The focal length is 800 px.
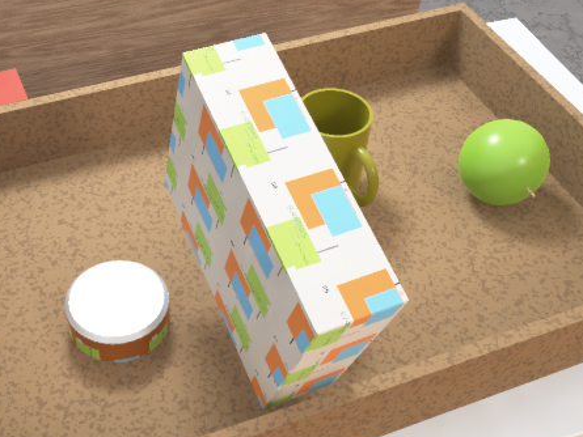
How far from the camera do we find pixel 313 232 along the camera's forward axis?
463mm

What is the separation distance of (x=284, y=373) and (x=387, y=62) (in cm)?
49.8

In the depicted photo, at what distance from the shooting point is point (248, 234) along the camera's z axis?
0.490m

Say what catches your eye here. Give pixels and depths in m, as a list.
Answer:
- can (118, 310): 0.634 m
- box (274, 223): 0.460 m

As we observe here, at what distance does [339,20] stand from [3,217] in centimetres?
67.1

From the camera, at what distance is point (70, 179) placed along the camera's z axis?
0.779 m

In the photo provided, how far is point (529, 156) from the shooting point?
29.29 inches

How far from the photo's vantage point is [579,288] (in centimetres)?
73.6

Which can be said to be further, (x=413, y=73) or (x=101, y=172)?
(x=413, y=73)

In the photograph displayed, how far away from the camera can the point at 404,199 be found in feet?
2.610

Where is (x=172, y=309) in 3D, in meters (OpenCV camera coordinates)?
(-0.102, 0.078, 0.682)

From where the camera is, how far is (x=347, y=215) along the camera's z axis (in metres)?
0.473

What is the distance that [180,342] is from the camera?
66.0cm

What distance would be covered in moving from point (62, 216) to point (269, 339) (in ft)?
1.045

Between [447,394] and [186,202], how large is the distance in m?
0.243

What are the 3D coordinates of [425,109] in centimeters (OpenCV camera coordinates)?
(14.4, -11.9, 89.4)
